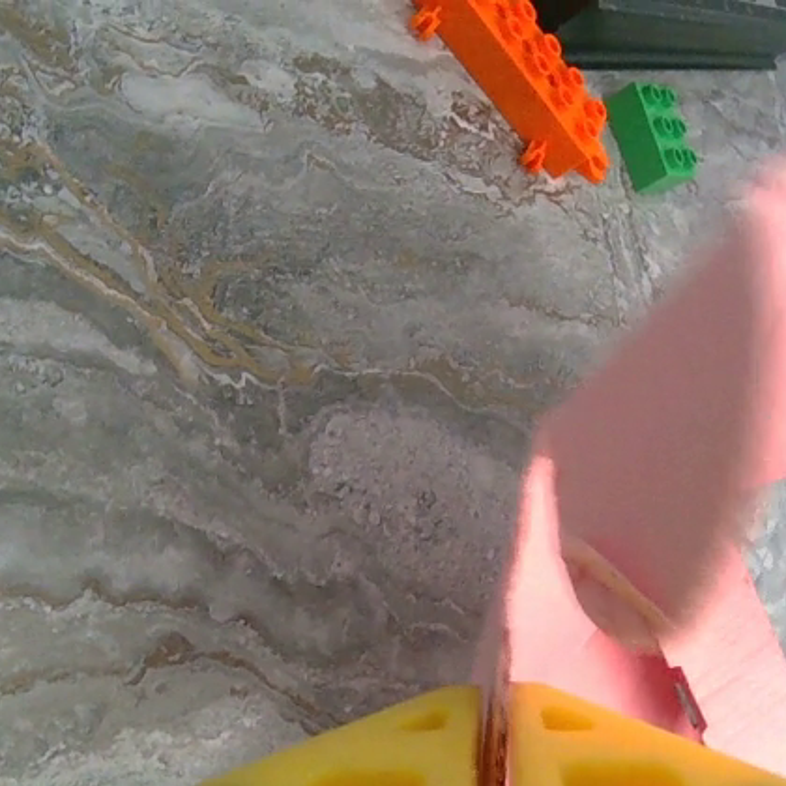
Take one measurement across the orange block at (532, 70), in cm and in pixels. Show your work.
Real span ≈ 3.4 cm
Edges: (493, 102), (560, 48)
Apparent span = sqrt((560 - 493)^2 + (102 - 48)^2) = 86 px
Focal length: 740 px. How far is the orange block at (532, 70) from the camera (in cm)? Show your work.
Depth = focal length * real span / apparent span = 740 * 3.4 / 86 = 29.3 cm
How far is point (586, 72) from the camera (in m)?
0.354
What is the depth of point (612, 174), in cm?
35.0
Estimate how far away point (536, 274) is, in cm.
28.9
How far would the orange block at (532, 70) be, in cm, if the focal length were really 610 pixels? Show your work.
Depth = focal length * real span / apparent span = 610 * 3.4 / 86 = 24.1 cm
